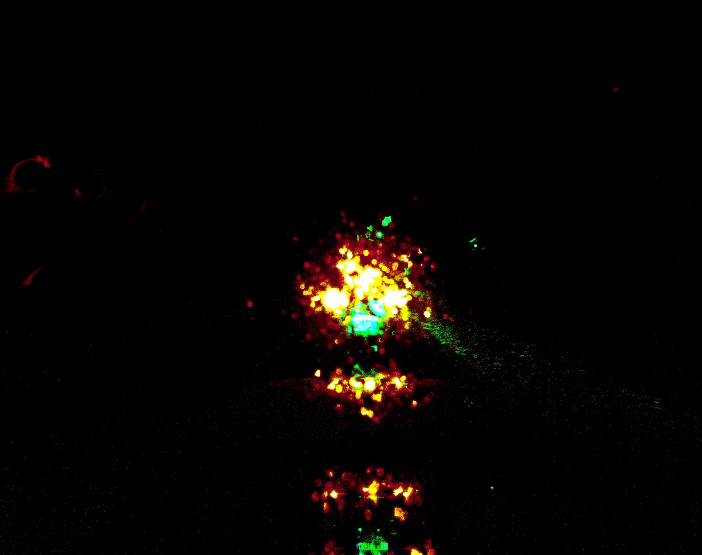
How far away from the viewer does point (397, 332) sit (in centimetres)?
578

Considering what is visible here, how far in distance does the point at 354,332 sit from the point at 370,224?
4840 cm

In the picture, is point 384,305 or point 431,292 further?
point 431,292

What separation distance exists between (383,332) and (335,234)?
47327 mm

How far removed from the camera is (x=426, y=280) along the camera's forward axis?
16.4 metres

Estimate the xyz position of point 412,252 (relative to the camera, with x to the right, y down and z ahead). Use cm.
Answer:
(594, -245, 2743)

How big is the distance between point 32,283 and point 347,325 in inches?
525

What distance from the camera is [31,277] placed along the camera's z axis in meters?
10.2

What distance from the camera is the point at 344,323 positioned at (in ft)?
19.0

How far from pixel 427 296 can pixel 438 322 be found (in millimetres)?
6735

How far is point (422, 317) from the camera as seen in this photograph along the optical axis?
8.49 m

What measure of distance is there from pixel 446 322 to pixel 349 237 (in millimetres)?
45018

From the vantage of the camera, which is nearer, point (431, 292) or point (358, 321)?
point (358, 321)

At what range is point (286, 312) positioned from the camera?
37.1 ft

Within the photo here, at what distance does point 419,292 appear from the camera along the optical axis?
1634 centimetres

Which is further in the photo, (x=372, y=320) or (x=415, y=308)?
(x=415, y=308)

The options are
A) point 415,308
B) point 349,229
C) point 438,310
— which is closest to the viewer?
point 438,310

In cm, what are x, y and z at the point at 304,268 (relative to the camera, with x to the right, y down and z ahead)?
(-1028, -139, 5204)

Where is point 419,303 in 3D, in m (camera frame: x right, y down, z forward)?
(2.94, 1.27, 12.20)

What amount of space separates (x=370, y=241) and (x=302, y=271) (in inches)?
577

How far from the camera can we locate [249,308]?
1276 centimetres

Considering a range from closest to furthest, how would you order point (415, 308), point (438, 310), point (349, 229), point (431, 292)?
point (438, 310) → point (415, 308) → point (431, 292) → point (349, 229)

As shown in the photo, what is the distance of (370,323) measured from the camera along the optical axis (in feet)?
18.8
